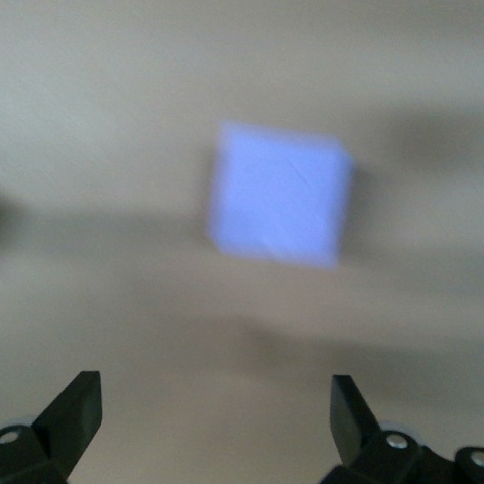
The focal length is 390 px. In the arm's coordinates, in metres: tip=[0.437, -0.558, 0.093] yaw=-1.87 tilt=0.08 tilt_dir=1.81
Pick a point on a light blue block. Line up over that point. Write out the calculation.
Light blue block: pixel (281, 182)
Where the gripper would land: (236, 320)
Offset right in the picture ≈ 0.029 m
Offset up in the picture ≈ 0.089 m
Picture right, in the arm's axes = (cos(yaw), sin(yaw)) = (cos(-1.87), sin(-1.87)) = (-0.295, -0.956)
Picture up, in the arm's axes = (-sin(yaw), cos(yaw)) = (0.956, -0.295)
Move = offset right × picture right + offset up × picture up = 0.029 × (-0.295, -0.956) + 0.089 × (0.956, -0.295) = (0.077, -0.054) m
Goal = tip + move = (0.437, -0.558) + (0.077, -0.054) = (0.514, -0.612) m
Length of the move = √(0.077² + (-0.054)²) = 0.094 m
Lined up to begin with (within 0.02 m)? 0.094 ≥ 0.02, so no
